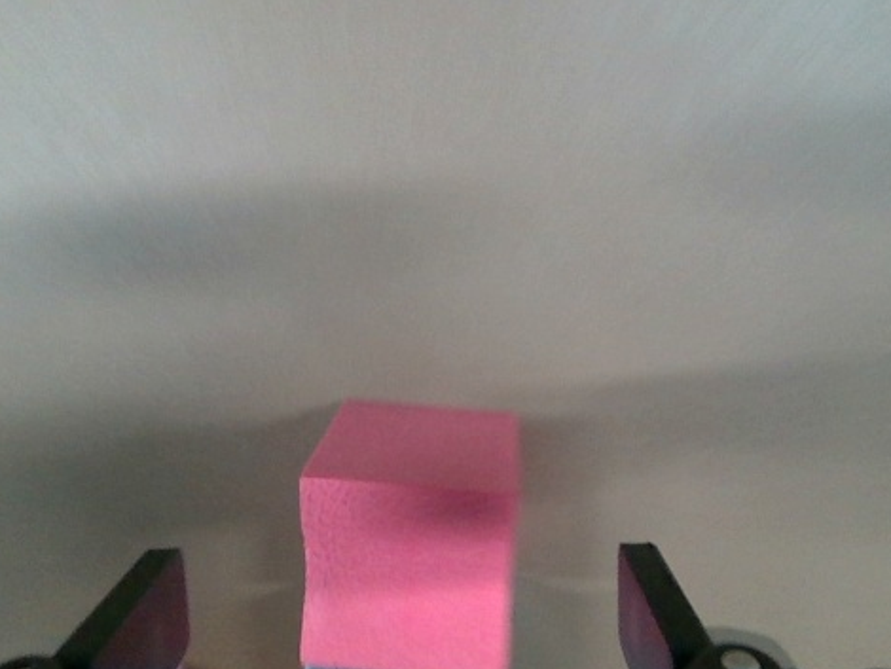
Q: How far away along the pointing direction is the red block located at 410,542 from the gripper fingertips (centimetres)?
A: 3.3
